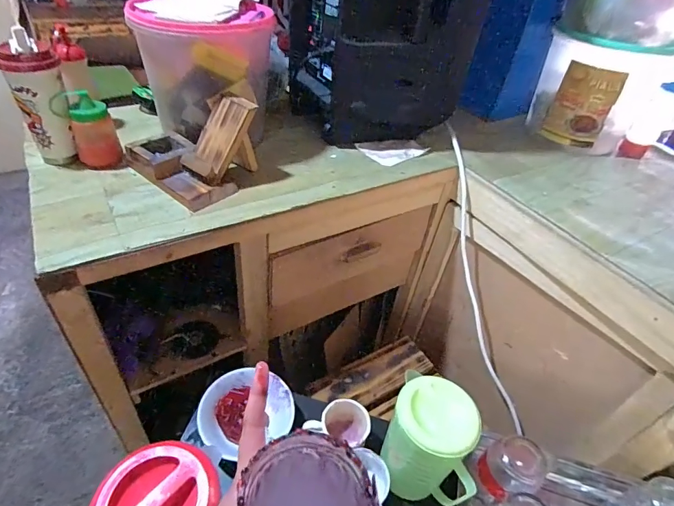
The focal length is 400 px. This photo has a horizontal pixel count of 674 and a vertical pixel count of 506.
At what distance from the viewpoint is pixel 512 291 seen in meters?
0.866

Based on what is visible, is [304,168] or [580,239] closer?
[580,239]

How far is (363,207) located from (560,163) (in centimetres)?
48.3

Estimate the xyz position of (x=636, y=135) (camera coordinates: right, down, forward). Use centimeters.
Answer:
(70.5, -27.7, 97.8)

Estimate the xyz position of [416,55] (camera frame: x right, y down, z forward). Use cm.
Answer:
(15.7, -39.4, 80.5)

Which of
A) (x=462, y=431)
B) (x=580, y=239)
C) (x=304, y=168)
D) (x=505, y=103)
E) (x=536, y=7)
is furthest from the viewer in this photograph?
(x=505, y=103)

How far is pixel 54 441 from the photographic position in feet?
4.305

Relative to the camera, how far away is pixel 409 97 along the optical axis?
853 mm

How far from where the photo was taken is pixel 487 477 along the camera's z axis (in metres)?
0.637

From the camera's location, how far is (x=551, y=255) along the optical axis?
0.746 metres

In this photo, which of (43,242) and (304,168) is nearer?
(43,242)

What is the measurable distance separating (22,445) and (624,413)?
1.703m

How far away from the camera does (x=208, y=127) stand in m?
0.699

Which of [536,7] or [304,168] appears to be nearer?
[304,168]

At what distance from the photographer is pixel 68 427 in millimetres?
1351

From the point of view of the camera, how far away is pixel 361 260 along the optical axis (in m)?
0.863

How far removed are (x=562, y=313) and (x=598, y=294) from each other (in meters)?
0.110

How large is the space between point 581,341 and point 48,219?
94.7 centimetres

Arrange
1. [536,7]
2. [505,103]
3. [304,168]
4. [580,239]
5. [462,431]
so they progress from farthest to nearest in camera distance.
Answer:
[505,103] → [536,7] → [304,168] → [580,239] → [462,431]

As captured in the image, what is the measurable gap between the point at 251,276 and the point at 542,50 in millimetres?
842

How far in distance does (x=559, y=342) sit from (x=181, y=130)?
84.8 cm

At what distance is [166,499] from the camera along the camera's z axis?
1.346 feet

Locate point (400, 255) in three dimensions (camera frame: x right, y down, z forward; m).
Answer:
(0.156, 0.006, 0.996)
